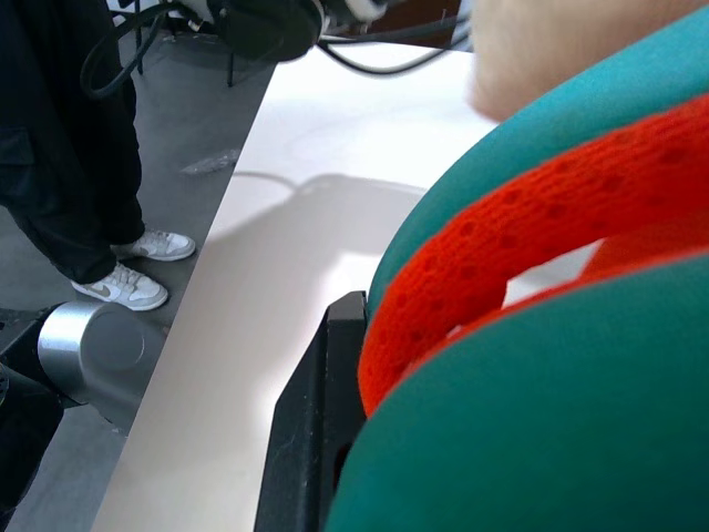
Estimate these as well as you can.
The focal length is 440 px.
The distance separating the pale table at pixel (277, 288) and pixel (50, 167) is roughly 67.6cm.
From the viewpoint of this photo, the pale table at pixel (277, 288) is 29.3cm away.
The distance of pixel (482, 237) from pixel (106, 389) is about 35.6cm.
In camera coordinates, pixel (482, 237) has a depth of 6.0cm.
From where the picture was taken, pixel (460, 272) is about 6.1cm away.
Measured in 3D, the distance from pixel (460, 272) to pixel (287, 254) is 26.0cm.
